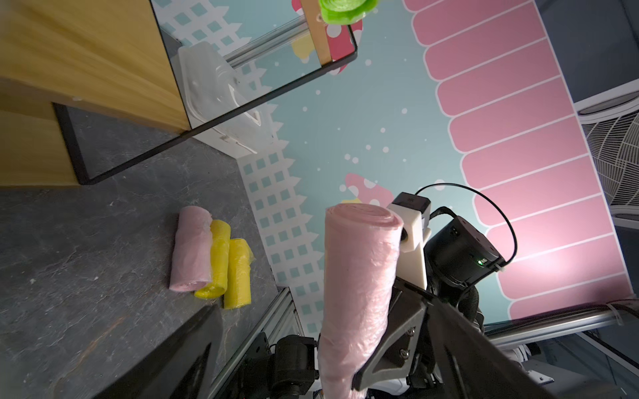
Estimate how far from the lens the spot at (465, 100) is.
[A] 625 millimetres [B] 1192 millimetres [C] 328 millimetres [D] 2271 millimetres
[A] 625 millimetres

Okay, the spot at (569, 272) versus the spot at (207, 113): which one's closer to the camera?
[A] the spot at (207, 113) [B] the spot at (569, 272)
[A] the spot at (207, 113)

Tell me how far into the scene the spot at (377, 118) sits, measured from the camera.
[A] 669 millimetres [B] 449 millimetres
[A] 669 millimetres

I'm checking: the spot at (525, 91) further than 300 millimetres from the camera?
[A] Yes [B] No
[A] Yes

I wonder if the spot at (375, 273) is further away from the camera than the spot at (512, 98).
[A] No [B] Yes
[A] No

